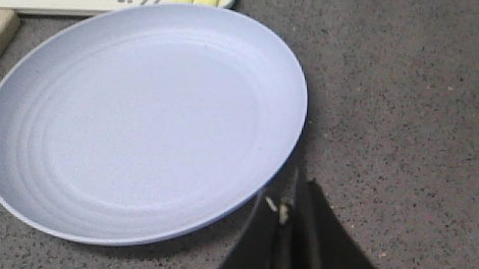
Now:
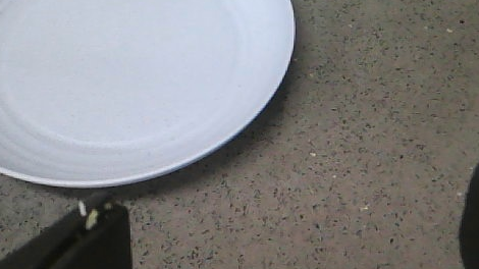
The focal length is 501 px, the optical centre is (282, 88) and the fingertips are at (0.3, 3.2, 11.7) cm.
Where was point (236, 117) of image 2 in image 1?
[258, 176]
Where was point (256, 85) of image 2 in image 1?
[274, 146]
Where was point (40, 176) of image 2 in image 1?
[87, 237]
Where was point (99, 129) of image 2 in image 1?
[136, 194]
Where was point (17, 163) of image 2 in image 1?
[66, 227]
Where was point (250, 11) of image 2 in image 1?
[267, 83]
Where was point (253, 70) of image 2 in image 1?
[271, 134]
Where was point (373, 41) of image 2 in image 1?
[380, 101]
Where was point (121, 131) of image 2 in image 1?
[156, 195]
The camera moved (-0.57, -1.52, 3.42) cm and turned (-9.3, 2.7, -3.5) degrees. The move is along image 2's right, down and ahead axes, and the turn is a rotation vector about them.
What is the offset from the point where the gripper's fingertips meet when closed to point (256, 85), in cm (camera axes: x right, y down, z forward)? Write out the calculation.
In image 1: (274, 146)
Lens distortion: small
Without the rotation = (274, 146) rotated by (9.3, -2.7, 3.5) degrees = (249, 63)
Parallax in y = 63 - 85 = -22 px
Pixels from centre = 63 - 88 = -25 px
Depth = (focal length * move down - pixels from centre * move ahead) / parallax = (501 * (-1.52) - (-25) * 3.42) / (-22) = (-761.52 - (-85.5)) / (-22) = -676.02 / (-22) = 30.7 cm
Right of the camera = (x - centre x) * depth / focal length = (256 - 282) * 30.7 / 501 = -1.6 cm
Down from the camera = (y - centre y) * depth / focal length = (85 - 88) * 30.7 / 501 = -0.2 cm
From the fingertips = (right, down, depth) - fingertips = (-1.6, -0.2, 30.7) - (0.3, 3.2, 11.7) = (-1.9, -3.4, 19.0) cm
If I closed now, would that point be between the fingertips? no
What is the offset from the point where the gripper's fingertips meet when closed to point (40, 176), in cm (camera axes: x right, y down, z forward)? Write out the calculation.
In image 1: (87, 237)
Lens distortion: small
Without the rotation = (87, 237) rotated by (9.3, -2.7, 3.5) degrees = (60, 141)
Parallax in y = 141 - 176 = -35 px
Pixels from centre = 141 - 88 = 53 px
Depth = (focal length * move down - pixels from centre * move ahead) / parallax = (501 * (-1.52) - 53 * 3.42) / (-35) = (-761.52 - 181.26) / (-35) = -942.78 / (-35) = 26.9 cm
Right of the camera = (x - centre x) * depth / focal length = (40 - 282) * 26.9 / 501 = -13.0 cm
Down from the camera = (y - centre y) * depth / focal length = (176 - 88) * 26.9 / 501 = 4.7 cm
From the fingertips = (right, down, depth) - fingertips = (-13.0, 4.7, 26.9) - (0.3, 3.2, 11.7) = (-13.3, 1.5, 15.2) cm
If I closed now, would that point be between the fingertips? no
